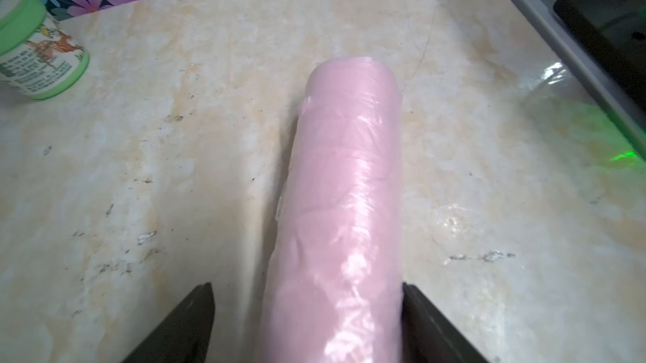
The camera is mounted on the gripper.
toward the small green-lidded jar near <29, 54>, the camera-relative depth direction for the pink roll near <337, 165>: farther
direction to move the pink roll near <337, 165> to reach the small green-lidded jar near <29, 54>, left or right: left
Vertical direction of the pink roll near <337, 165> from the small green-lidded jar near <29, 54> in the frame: down
